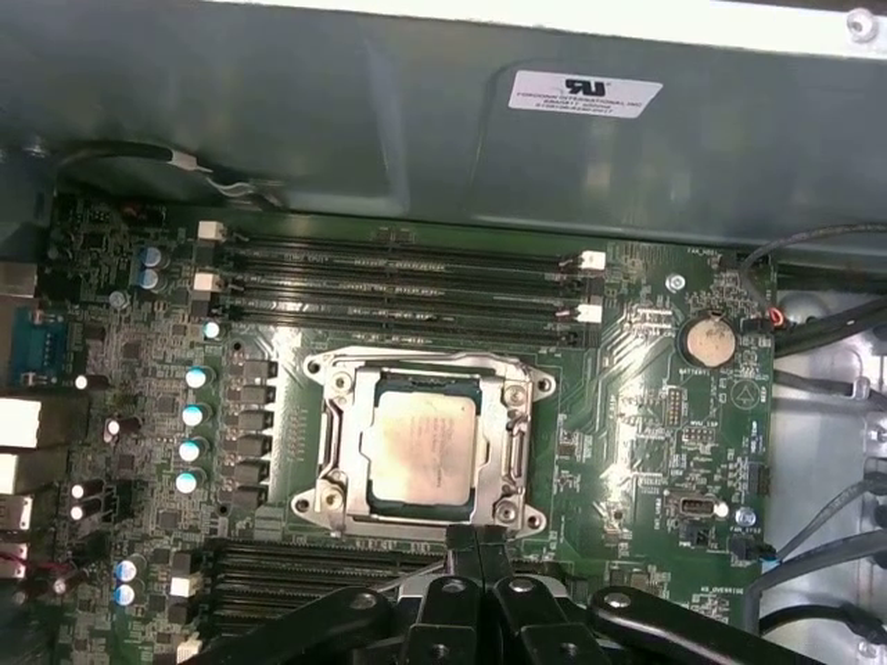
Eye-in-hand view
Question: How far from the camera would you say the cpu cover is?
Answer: 21.7 centimeters.

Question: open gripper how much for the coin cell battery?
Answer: 2.3 centimeters.

